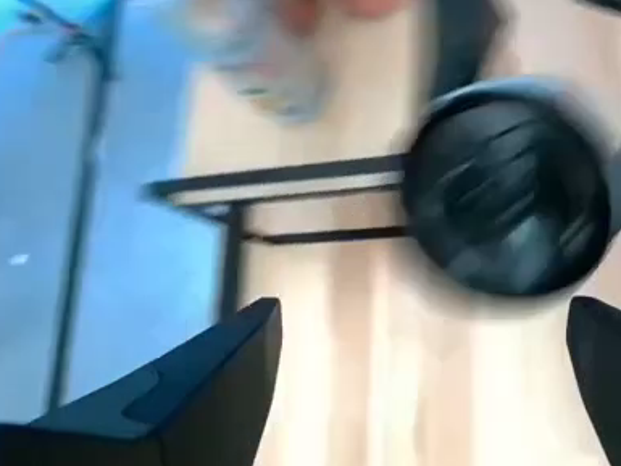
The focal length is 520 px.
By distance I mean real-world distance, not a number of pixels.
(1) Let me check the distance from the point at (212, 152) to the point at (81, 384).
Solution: 1569 mm
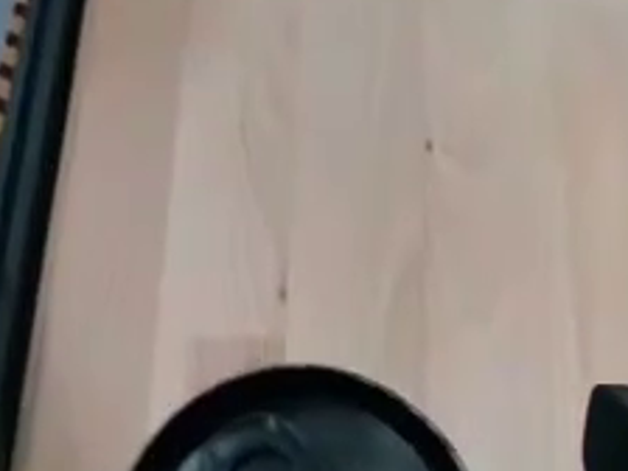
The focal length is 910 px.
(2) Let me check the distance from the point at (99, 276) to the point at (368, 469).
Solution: 221 mm
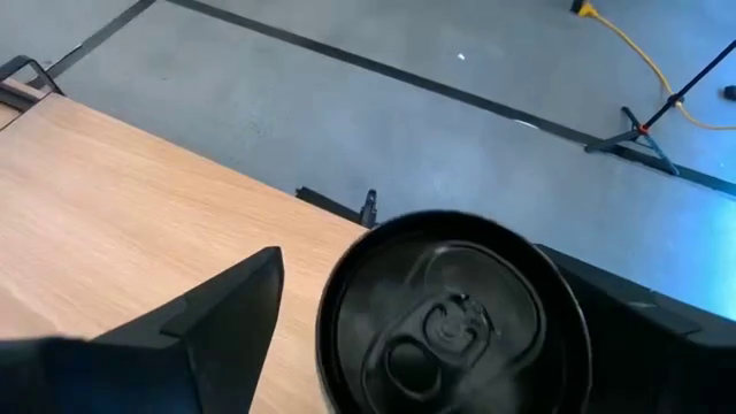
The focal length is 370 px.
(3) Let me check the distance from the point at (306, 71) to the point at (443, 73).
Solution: 654 mm
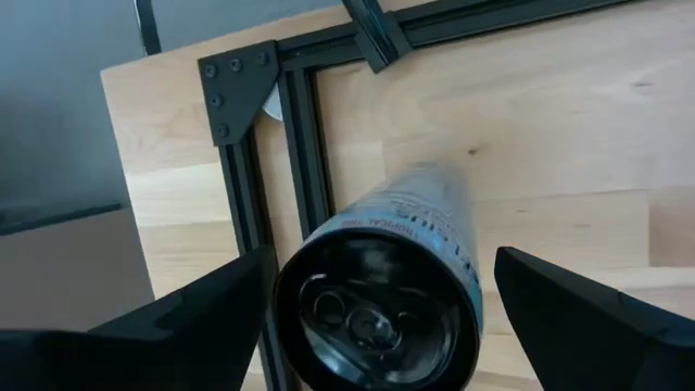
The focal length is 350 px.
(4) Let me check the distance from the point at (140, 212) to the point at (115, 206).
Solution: 1331 mm
